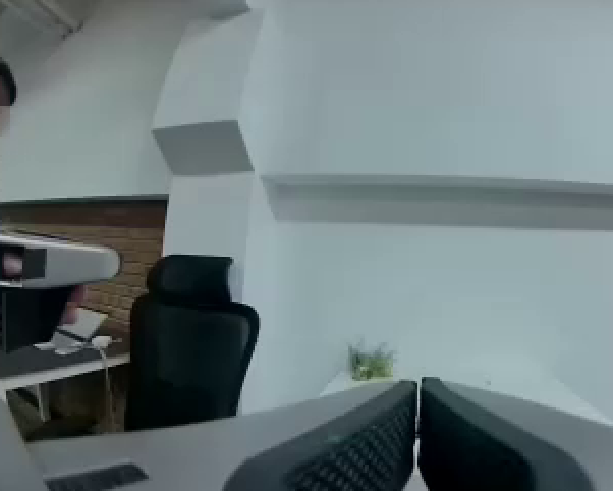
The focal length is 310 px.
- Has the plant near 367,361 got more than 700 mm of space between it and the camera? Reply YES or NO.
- YES
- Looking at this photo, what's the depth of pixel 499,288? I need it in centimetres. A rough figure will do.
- Somewhere near 98 cm.
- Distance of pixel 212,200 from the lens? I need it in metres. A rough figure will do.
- The depth is 1.25 m.
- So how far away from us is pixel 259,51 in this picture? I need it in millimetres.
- 1131 mm.
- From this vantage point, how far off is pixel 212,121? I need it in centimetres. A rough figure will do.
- 111 cm or so.
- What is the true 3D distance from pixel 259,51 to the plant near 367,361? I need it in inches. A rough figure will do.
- Around 48 in, point to point.
